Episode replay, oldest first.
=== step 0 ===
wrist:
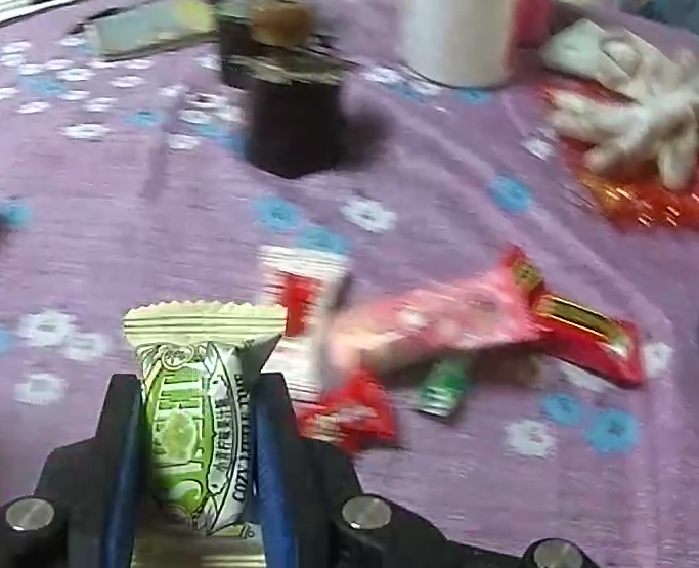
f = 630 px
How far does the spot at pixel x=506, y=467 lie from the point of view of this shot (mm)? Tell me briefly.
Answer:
Roughly 241 mm.
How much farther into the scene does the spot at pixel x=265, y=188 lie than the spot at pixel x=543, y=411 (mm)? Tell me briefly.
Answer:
By about 82 mm.
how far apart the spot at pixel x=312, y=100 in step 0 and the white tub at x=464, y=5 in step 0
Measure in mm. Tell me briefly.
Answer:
156 mm
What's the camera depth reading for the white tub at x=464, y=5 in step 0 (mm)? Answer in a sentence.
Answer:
The depth is 402 mm.
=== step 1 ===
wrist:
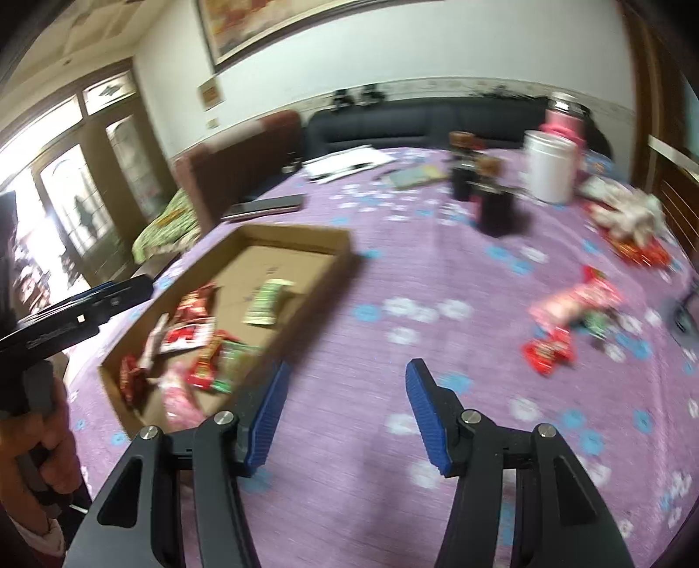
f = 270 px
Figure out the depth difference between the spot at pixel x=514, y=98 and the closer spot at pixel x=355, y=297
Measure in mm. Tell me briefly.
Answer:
Roughly 674 mm farther from the camera.
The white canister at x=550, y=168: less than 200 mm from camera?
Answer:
no
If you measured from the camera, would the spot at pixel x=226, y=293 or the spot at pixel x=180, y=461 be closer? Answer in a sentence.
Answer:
Pretty sure it's the spot at pixel x=180, y=461.
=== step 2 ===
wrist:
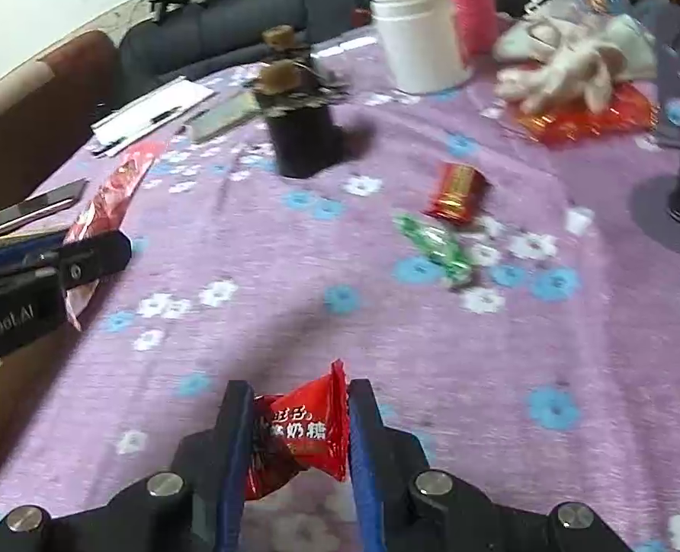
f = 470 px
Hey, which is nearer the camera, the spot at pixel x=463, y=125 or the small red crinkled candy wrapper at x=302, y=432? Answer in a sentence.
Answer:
The small red crinkled candy wrapper at x=302, y=432 is nearer the lens.
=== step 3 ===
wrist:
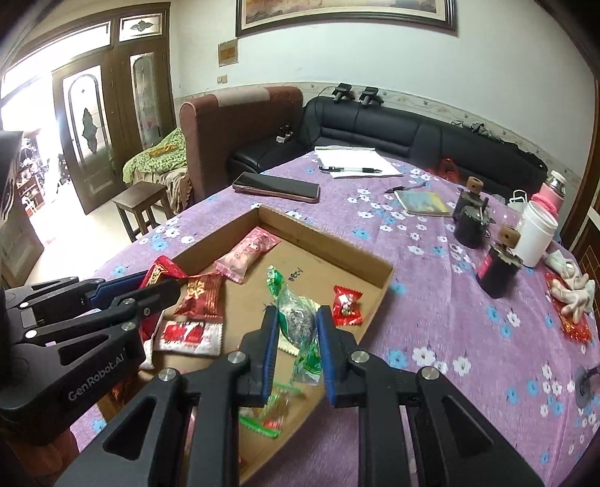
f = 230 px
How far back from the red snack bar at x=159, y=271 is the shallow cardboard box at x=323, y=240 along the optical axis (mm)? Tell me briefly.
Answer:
138 mm, approximately.
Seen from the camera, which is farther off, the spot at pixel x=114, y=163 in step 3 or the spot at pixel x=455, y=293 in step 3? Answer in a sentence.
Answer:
It's the spot at pixel x=114, y=163 in step 3.
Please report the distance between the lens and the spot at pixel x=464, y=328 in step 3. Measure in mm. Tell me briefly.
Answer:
Estimated at 209 mm.
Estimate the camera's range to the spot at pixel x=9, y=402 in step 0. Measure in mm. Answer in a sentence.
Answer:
It's roughly 233 mm from the lens.
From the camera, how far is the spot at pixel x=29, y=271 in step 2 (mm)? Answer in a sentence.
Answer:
It's about 133 mm away.
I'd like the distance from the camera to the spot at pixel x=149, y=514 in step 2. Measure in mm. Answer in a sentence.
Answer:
The spot at pixel x=149, y=514 in step 2 sits about 63 mm away.
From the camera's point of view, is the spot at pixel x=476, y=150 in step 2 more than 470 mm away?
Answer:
no
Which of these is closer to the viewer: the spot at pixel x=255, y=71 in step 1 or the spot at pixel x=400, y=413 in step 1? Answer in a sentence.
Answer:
That would be the spot at pixel x=400, y=413 in step 1.
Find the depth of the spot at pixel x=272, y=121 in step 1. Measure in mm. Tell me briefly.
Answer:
Roughly 1446 mm from the viewpoint.
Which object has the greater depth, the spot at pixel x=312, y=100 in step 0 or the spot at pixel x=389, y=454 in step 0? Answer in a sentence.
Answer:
The spot at pixel x=312, y=100 in step 0 is further away.
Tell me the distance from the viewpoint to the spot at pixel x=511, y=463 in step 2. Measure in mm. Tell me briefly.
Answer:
169 mm or so.
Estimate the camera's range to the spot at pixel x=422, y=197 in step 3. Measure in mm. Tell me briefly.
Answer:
Maybe 415 mm.
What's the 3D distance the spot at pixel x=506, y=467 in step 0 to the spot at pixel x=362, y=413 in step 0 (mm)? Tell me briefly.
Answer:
Estimated: 65 mm.
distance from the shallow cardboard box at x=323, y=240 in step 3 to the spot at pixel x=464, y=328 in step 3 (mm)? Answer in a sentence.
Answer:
They're about 207 mm apart.
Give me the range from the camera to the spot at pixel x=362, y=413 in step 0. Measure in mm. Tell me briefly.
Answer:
Roughly 237 mm.
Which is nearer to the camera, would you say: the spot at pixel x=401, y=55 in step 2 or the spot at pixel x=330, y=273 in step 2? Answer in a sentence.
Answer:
That would be the spot at pixel x=330, y=273 in step 2.
